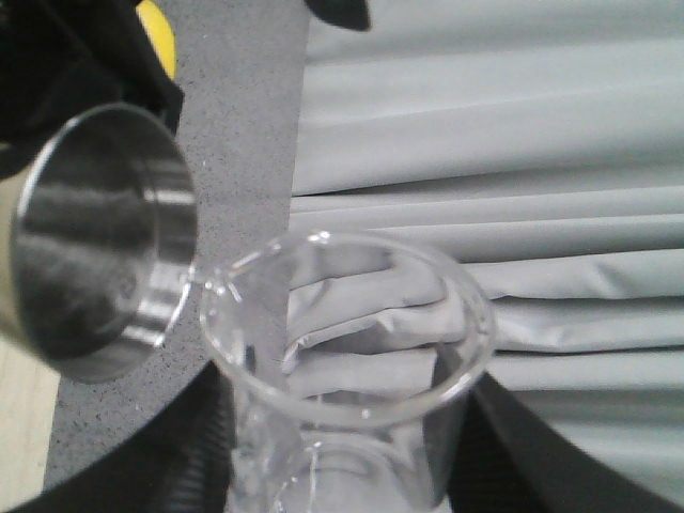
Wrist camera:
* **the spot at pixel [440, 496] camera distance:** 8cm.
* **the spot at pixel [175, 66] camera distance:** 43cm.
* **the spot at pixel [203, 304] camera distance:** 10cm.
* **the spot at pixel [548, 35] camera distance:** 65cm.
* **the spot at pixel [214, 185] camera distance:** 48cm.
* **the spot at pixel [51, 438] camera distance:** 30cm.
